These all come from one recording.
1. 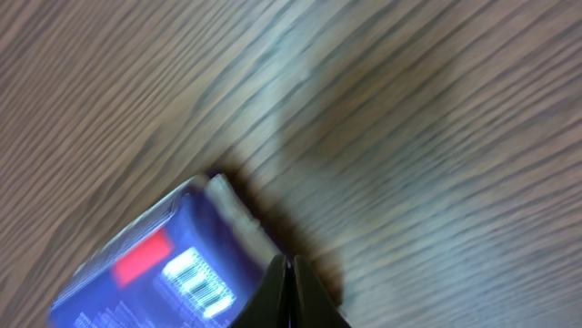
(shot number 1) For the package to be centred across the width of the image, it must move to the right.
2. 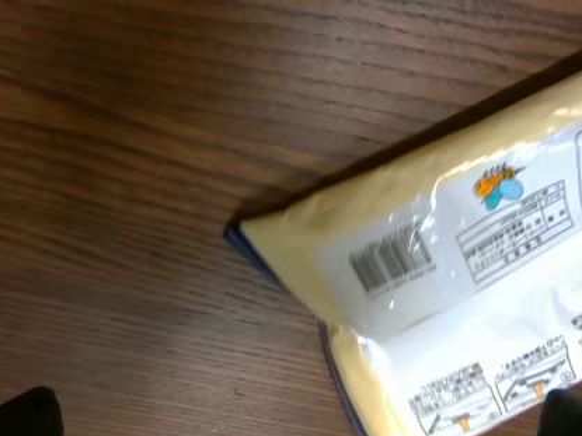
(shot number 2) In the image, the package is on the right.
